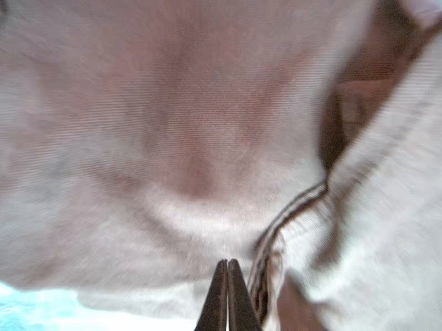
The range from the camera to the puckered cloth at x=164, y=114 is 11.9 cm.
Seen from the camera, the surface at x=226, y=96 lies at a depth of 11.7 cm.
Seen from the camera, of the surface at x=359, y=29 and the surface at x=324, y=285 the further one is the surface at x=324, y=285.
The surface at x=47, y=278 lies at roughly 10.2 cm from the camera.
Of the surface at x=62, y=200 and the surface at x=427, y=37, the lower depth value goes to the surface at x=427, y=37.
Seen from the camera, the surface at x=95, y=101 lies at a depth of 11.0 cm.
